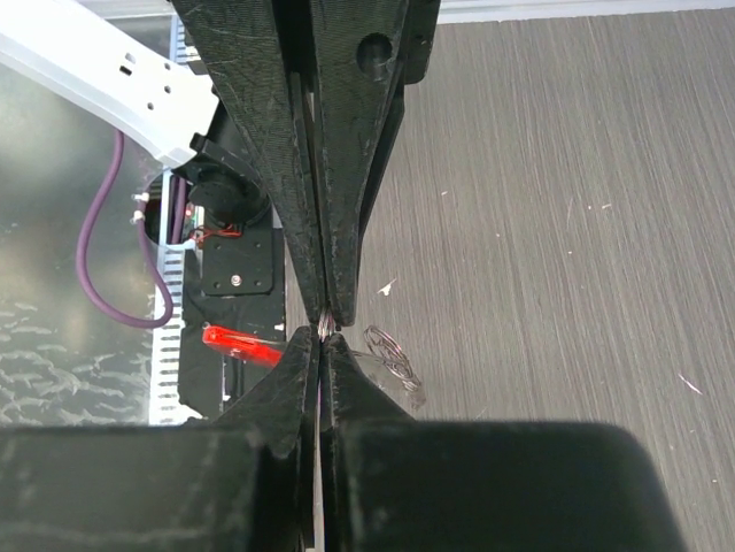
Question: What is the Euclidean distance between the spot at pixel (393, 246) and the spot at pixel (180, 403)? [m]
Answer: About 0.253 m

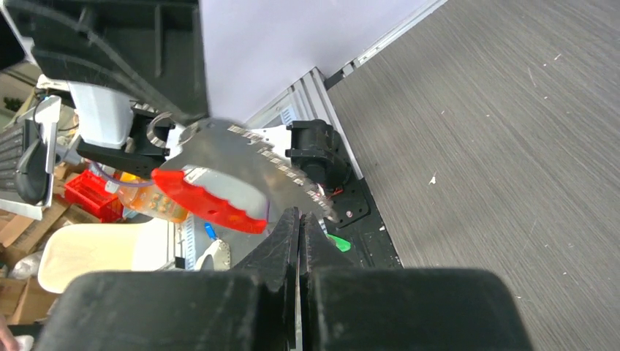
Question: What is the Euclidean distance between the spot at pixel (278, 308) and the spot at pixel (18, 266)? [m]
Answer: About 3.197 m

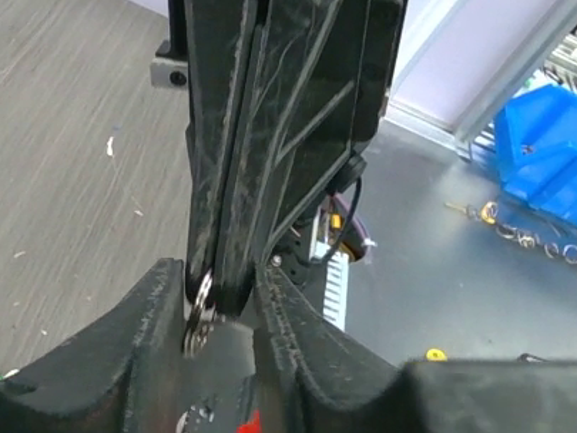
Question: What is the Euclidean distance between the spot at pixel (450, 148) and the spot at pixel (57, 228)? [m]
Answer: About 0.591 m

